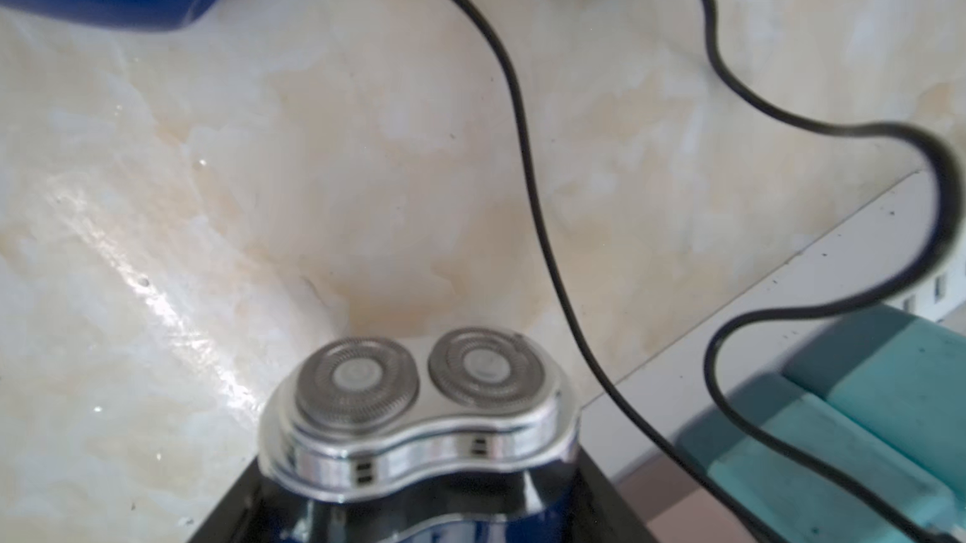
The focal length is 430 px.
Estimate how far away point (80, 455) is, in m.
0.114
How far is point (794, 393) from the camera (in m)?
0.128
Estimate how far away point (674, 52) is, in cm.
12.1
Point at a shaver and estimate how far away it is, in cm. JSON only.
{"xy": [419, 437], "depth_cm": 6.0}
